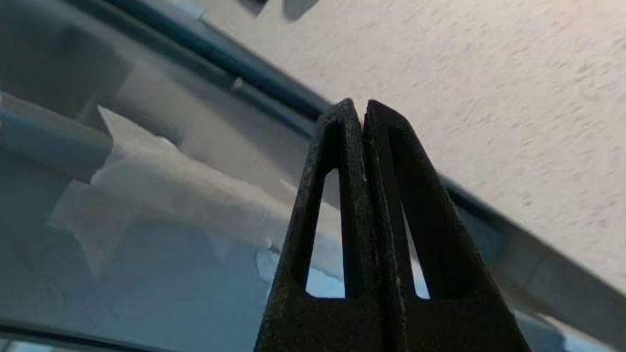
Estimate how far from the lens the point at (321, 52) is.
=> Its depth is about 23.2 in.
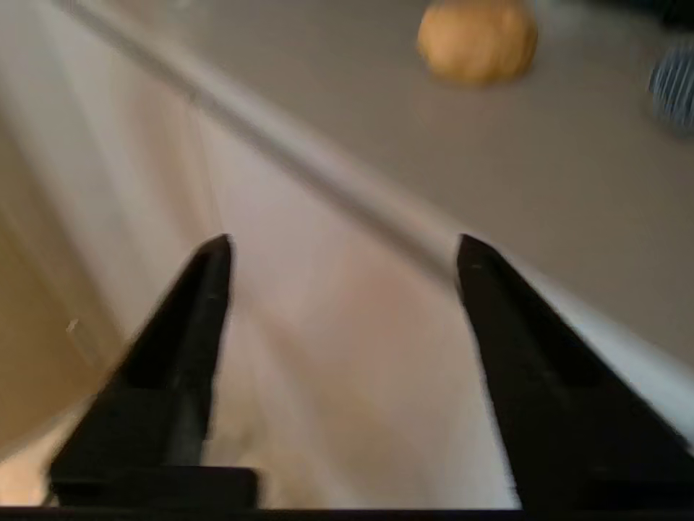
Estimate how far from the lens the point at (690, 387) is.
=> Its depth is about 8.1 in.
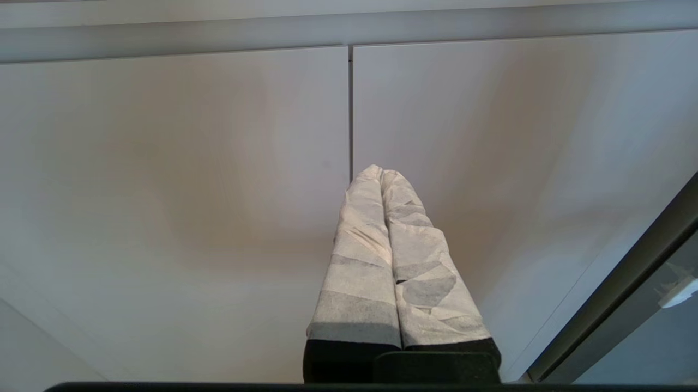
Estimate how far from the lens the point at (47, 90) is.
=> Its depth is about 12.8 in.
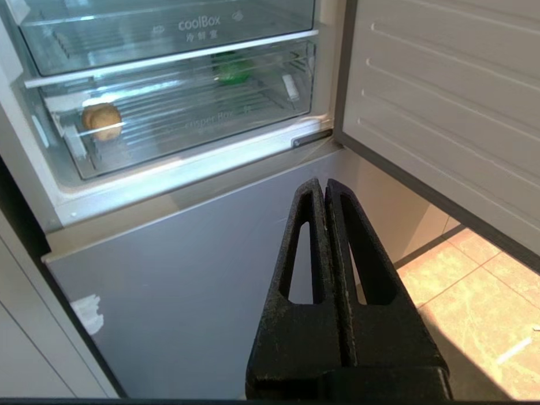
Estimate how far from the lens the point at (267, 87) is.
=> Its depth is about 27.5 in.
